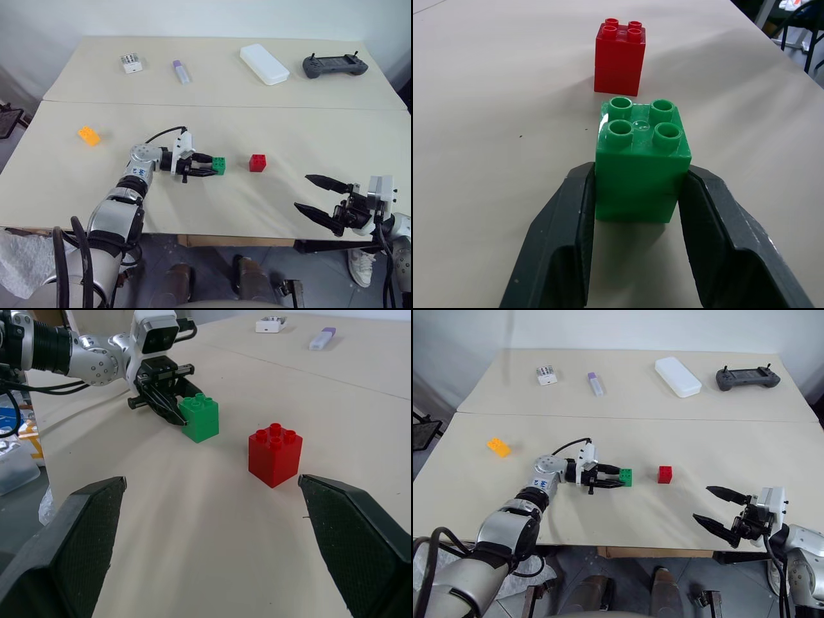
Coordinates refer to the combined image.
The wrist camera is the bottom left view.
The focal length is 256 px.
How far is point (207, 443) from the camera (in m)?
0.28
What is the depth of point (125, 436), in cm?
31.3
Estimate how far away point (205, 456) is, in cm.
26.3
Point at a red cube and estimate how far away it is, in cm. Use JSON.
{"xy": [274, 453], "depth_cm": 19.5}
